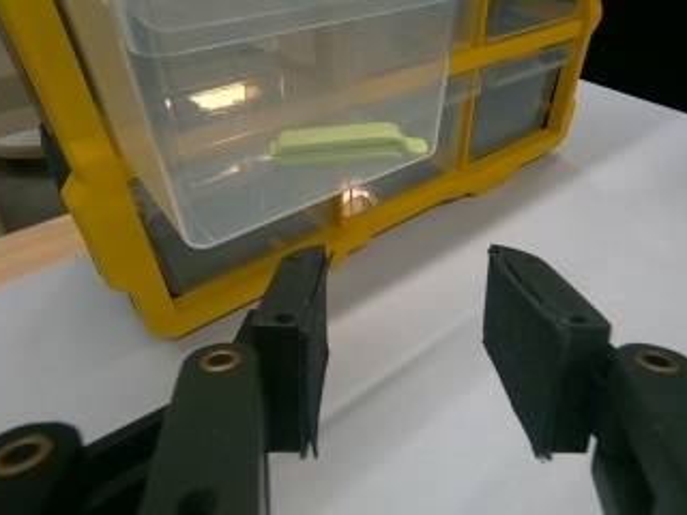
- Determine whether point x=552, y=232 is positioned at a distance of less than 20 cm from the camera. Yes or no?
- No
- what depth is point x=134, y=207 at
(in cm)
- The camera is 21.7 cm from point x=134, y=207.
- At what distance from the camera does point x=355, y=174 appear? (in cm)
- Its depth is about 18.9 cm.
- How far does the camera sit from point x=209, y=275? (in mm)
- The depth is 283 mm.
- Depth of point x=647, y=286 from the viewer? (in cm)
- It's 30.5 cm away.
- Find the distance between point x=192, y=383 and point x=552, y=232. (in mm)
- Somewhere around 339 mm.
